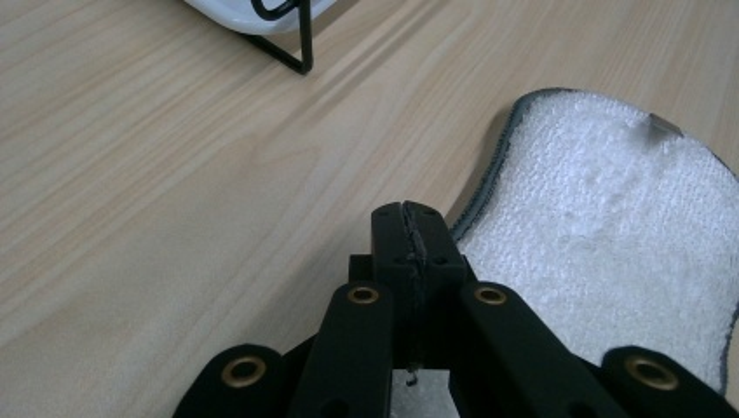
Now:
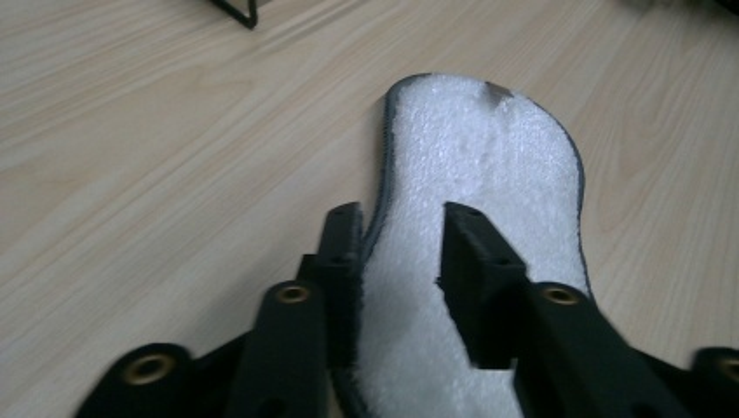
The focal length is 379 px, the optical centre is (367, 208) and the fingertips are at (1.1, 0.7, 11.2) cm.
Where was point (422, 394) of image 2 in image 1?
out of view
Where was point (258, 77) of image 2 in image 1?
[323, 140]
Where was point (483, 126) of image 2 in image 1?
[627, 162]
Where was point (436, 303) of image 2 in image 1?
out of view
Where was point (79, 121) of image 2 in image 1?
[122, 234]
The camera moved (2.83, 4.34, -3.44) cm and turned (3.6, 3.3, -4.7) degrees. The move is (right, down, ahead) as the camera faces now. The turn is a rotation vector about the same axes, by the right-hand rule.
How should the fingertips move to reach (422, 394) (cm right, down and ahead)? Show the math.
In image 1: out of view, so can't triangulate
Depth by eye ≈ 9.8 cm
Right of the camera = (x - centre x) × depth / focal length = (422 - 367) × 9.8 / 379 = 1.4 cm
Down from the camera = (y - centre y) × depth / focal length = (394 - 208) × 9.8 / 379 = 4.8 cm
From the fingertips = (right, down, depth) - fingertips = (1.4, 4.8, 9.8) - (1.1, 0.7, 11.2) = (0.3, 4.1, -1.4) cm
Between the fingers? no
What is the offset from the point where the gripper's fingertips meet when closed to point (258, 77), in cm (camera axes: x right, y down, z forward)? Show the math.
In image 1: (323, 140)
Lens distortion: small
Corrected for the turn = (323, 140) rotated by (-3.6, -3.3, 4.7) degrees = (306, 160)
Disparity in y = 160 - 77 = 83 px
Pixels from centre = 160 - 208 = -48 px
Depth = (focal length × move down - pixels from centre × move ahead) / disparity = (379 × 4.34 - (-48) × (-3.44)) / 83 = (1644.86 - 165.12) / 83 = 1479.74 / 83 = 17.8 cm
Right of the camera = (x - centre x) × depth / focal length = (258 - 367) × 17.8 / 379 = -5.1 cm
Down from the camera = (y - centre y) × depth / focal length = (77 - 208) × 17.8 / 379 = -6.2 cm
From the fingertips = (right, down, depth) - fingertips = (-5.1, -6.2, 17.8) - (1.1, 0.7, 11.2) = (-6.2, -6.9, 6.6) cm
Between the fingers? no
